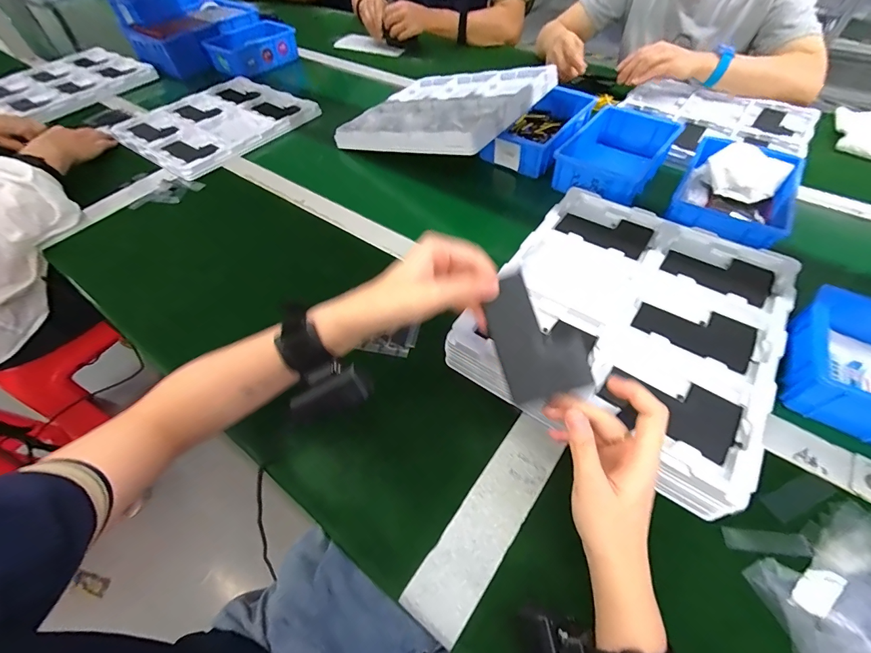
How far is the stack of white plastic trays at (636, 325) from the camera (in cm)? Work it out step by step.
Edge pixels: (456, 318), (751, 495)
True size: about 38.2 cm
Size in pixels = sqrt((751 - 456)^2 + (495 - 318)^2) = 344 px
Focal length: about 380 px
Distance = focal length * true size / size in pixels = 380 * 38.2 / 344 = 42.2 cm
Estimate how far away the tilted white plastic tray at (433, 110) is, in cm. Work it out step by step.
Edge pixels: (336, 129), (531, 109)
True size: about 34.8 cm
Size in pixels = sqrt((531 - 336)^2 + (129 - 109)^2) = 196 px
Distance = focal length * true size / size in pixels = 380 * 34.8 / 196 = 67.5 cm
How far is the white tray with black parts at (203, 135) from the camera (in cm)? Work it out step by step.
Edge pixels: (110, 132), (321, 111)
True size: about 44.8 cm
Size in pixels = sqrt((321 - 110)^2 + (132 - 111)^2) = 212 px
Distance = focal length * true size / size in pixels = 380 * 44.8 / 212 = 80.3 cm
